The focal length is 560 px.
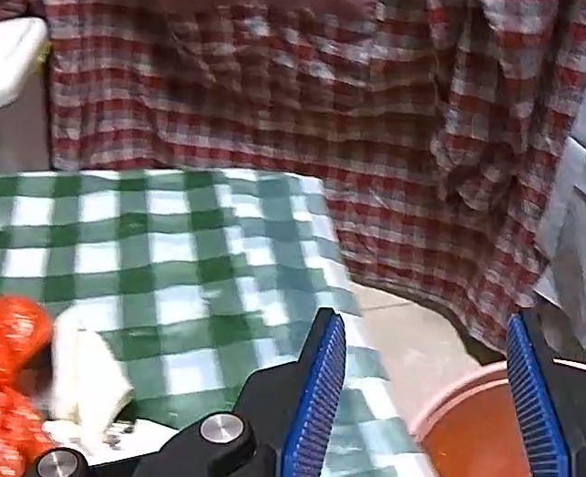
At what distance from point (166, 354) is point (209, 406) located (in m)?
0.05

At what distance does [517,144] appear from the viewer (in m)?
0.55

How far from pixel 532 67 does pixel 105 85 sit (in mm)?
600

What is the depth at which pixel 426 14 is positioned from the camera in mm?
567

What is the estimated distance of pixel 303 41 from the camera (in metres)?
0.66

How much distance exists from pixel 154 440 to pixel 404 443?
0.14 metres

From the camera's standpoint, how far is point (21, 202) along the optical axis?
1.471ft

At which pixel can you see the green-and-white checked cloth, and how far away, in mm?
(128, 245), 429 mm

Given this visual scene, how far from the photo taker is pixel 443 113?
601mm

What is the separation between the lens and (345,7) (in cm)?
60.6

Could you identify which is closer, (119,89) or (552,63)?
(552,63)

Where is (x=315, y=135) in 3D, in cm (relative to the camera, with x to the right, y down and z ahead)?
(3.0, -14.1, 76.5)

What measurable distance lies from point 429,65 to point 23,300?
19.38 inches

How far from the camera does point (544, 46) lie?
0.47 meters

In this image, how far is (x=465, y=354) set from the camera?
76.5 cm

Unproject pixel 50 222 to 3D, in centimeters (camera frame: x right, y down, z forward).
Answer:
(-20.5, -0.9, 44.0)

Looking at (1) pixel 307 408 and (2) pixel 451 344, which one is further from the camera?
(2) pixel 451 344

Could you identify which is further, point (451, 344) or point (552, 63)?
point (451, 344)
